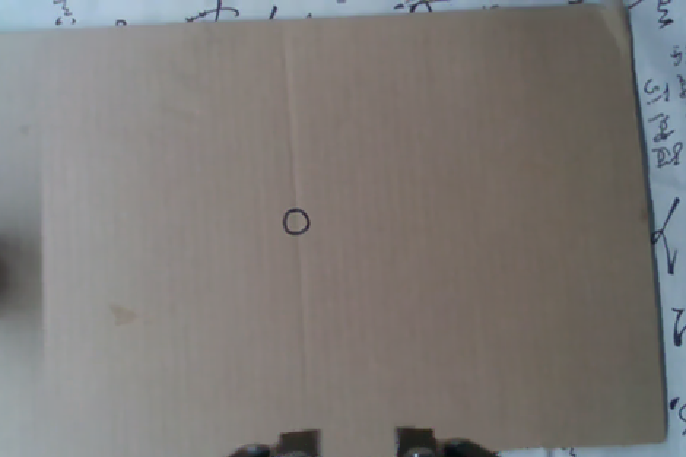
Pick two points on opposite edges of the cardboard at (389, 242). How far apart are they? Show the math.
Actual size ≈ 40.6 cm
Endpoints: (8, 265), (648, 227)
Size in pixels = √((648 - 8)² + (265 - 227)²) = 641 px
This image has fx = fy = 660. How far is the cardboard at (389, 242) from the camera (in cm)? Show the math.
Distance = focal length × actual size / size in pixels = 660 × 40.6 / 641 = 41.8 cm
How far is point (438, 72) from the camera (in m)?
0.43
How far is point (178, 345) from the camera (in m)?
0.41
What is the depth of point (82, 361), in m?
0.41
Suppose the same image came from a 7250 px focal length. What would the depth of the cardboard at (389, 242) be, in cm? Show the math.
Distance = focal length × actual size / size in pixels = 7250 × 40.6 / 641 = 459.2 cm
